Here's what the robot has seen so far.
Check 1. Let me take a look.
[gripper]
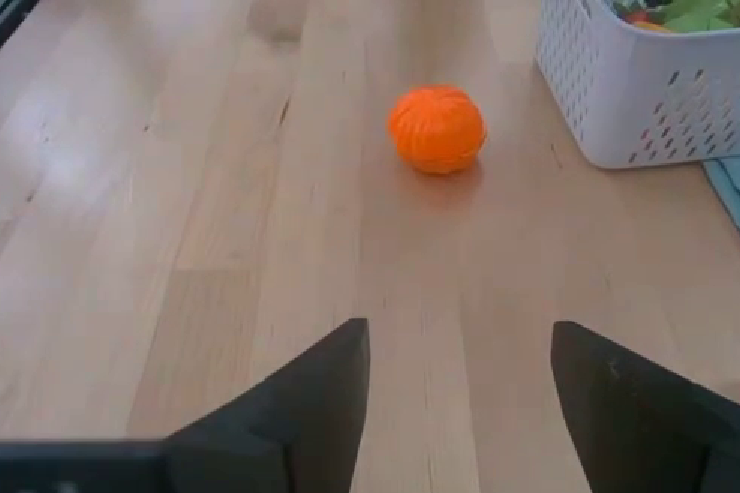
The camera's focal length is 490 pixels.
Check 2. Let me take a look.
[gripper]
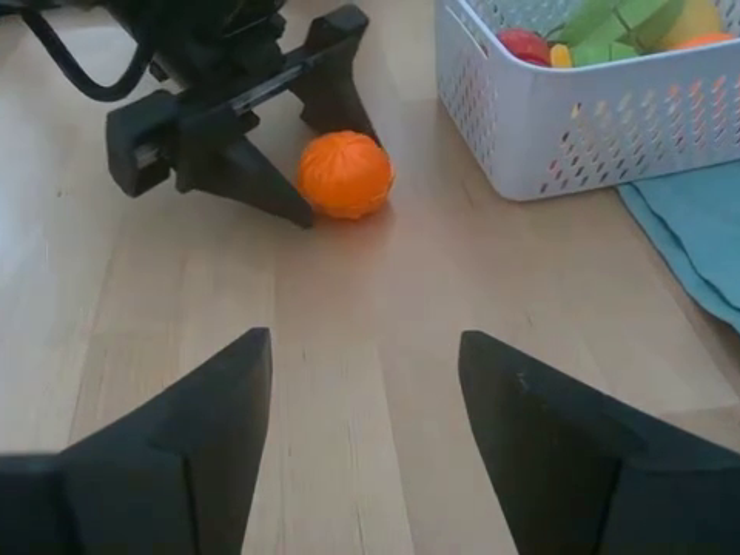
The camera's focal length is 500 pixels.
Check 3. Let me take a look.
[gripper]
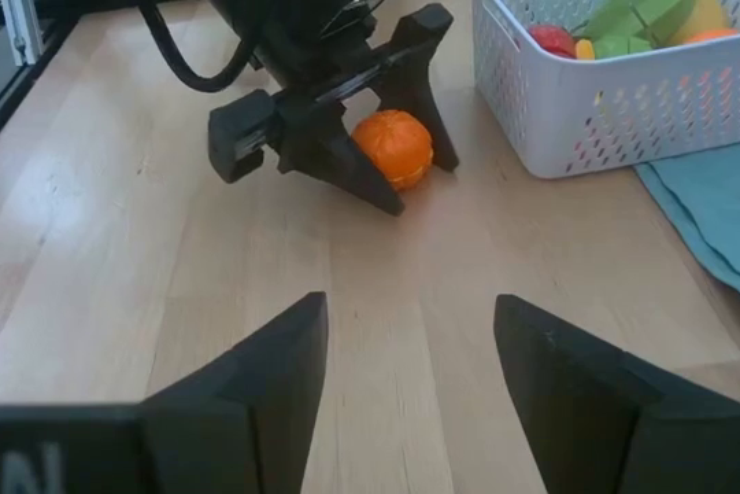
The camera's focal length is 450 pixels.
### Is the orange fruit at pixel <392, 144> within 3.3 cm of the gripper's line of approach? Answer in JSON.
{"result": true}

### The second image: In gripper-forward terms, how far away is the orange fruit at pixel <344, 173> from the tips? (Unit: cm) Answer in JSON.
{"result_cm": 16.9}

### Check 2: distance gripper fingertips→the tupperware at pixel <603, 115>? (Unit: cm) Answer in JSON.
{"result_cm": 19.2}

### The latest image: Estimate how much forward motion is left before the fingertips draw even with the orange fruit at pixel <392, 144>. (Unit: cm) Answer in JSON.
{"result_cm": 17.2}

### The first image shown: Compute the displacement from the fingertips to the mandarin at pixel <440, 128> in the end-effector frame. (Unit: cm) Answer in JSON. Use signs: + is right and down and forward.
{"right_cm": 0.0, "down_cm": -3.4, "forward_cm": 16.7}

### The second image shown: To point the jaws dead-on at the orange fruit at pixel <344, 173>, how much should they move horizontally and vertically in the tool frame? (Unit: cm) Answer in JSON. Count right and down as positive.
{"right_cm": 0.0, "down_cm": -1.2}

